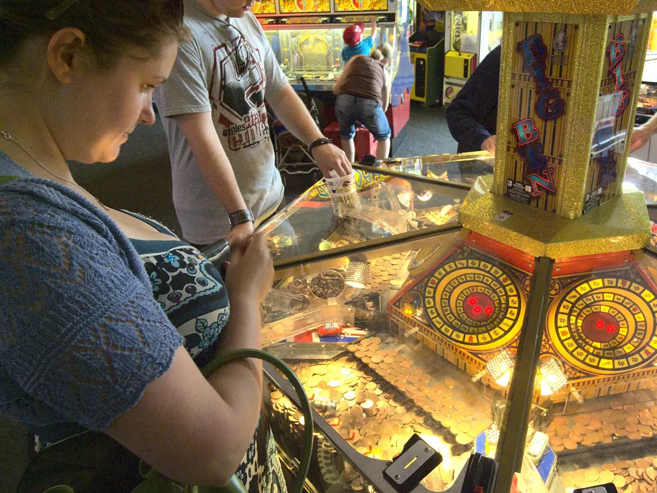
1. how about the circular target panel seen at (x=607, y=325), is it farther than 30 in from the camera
Yep.
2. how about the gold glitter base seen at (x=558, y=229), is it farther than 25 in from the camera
Yep.
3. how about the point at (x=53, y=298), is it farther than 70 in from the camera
Nope.
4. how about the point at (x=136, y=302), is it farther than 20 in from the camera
Yep.
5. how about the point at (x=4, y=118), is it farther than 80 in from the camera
Nope.
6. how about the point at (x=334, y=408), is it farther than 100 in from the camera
Nope.
